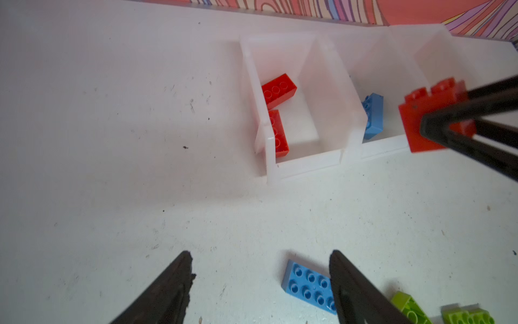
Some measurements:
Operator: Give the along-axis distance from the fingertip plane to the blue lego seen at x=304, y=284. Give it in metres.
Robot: Around 0.066 m.
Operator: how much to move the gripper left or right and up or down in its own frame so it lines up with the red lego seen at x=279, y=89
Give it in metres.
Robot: Right by 0.034 m, up by 0.051 m.
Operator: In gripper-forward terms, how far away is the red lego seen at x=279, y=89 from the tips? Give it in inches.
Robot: Around 9.4 in.
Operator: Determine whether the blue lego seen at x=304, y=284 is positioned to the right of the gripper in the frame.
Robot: Yes.
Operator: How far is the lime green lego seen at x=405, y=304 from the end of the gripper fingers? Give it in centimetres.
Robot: Around 24.2 cm.
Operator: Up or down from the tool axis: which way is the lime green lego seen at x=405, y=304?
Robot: Down.
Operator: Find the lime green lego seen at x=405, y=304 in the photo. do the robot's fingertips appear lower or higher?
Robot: Higher.
